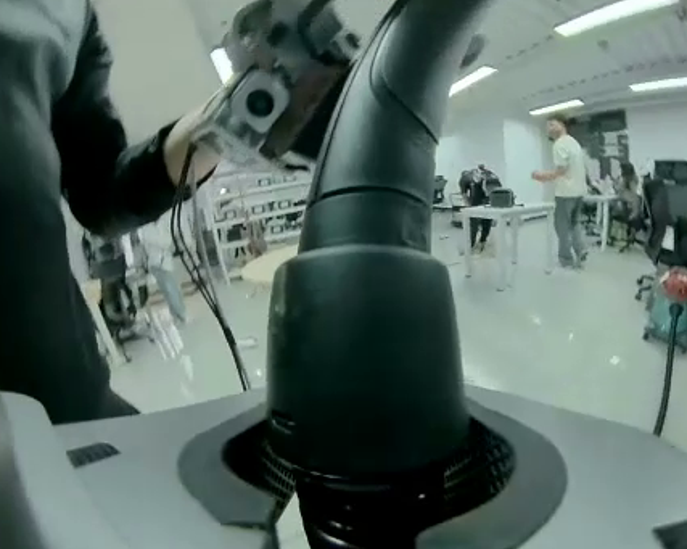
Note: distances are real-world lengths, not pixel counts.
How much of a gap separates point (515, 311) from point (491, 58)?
3.59 m

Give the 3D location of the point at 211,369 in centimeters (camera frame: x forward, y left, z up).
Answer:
(182.9, 107.8, -77.2)

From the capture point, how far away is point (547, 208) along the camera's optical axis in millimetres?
1915

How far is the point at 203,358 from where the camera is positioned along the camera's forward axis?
2009 mm

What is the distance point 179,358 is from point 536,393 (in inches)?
108.35

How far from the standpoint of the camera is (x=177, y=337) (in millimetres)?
2451

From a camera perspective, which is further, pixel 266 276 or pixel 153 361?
pixel 153 361

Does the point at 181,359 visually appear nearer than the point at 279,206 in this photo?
Yes

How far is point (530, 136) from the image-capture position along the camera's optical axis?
4.12m

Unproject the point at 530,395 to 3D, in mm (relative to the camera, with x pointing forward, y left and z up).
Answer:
(974, -937, -640)

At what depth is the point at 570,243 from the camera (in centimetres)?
224.9

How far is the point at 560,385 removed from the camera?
37.00 inches

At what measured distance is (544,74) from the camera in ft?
8.38

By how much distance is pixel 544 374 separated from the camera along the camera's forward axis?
1054mm

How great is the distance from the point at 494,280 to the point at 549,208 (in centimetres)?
96.8

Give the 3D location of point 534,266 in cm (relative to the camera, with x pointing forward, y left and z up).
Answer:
(244.0, -231.9, 7.5)

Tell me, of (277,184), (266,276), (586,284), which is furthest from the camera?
(277,184)

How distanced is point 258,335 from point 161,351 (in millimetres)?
1085

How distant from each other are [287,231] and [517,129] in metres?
5.44

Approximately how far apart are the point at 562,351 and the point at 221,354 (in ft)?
8.51

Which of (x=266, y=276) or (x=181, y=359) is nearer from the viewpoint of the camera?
(x=266, y=276)

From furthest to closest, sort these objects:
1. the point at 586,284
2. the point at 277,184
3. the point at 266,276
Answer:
the point at 277,184 > the point at 586,284 > the point at 266,276

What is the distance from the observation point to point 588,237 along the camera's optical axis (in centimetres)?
281.7
